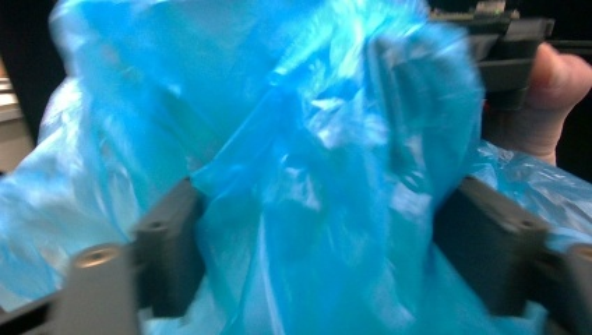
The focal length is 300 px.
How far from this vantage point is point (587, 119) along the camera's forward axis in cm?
105.3

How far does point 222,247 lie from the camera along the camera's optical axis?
91mm

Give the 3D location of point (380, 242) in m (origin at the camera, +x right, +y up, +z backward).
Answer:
(0.022, -0.020, -0.078)

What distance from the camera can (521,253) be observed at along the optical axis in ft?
0.226

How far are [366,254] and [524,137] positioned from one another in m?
0.104

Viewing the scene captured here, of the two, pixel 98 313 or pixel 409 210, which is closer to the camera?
pixel 98 313

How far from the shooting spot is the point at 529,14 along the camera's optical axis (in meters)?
0.951

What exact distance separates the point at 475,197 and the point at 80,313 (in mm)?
91

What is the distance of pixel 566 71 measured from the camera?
0.335ft

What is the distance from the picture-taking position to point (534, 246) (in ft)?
0.225

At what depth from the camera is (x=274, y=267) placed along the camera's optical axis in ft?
0.275

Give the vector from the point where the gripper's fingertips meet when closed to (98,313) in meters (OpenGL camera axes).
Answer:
(-0.046, -0.020, 0.059)

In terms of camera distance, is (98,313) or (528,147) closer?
(98,313)

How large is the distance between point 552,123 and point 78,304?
0.164m

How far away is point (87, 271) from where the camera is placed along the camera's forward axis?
0.063m

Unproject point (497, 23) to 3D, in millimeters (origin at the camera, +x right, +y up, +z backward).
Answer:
(78, 55, -115)

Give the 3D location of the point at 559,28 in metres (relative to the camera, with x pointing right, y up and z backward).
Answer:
(0.832, 0.435, -0.944)

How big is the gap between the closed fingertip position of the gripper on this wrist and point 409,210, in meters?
0.038

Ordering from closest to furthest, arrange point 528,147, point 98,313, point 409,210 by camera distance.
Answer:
point 98,313
point 409,210
point 528,147

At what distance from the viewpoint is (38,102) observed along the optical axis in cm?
113.5

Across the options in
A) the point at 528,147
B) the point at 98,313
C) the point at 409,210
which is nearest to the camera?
the point at 98,313

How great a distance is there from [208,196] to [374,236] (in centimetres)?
4.9

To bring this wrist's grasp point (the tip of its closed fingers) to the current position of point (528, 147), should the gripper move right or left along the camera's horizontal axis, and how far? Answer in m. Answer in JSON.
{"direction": "right", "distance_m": 0.093}

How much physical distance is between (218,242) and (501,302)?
7.6cm

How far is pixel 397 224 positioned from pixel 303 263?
1.08 inches
